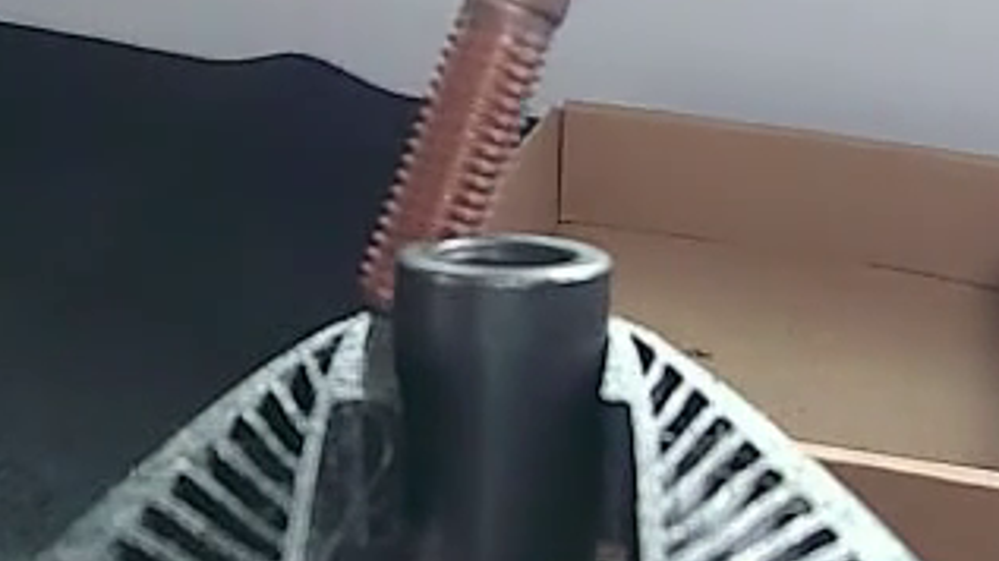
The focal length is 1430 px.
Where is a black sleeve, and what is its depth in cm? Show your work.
Location: (493, 483)
Opposite edges: (401, 460), (603, 460)
Size in the image = 603 - 401 = 202 px
Physical size: about 1.7 cm
Distance from the camera = focal length * physical size / size in the image = 1430 * 1.7 / 202 = 12.0 cm
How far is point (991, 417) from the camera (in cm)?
37.5
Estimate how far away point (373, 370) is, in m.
0.122
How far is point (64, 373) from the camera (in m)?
0.394
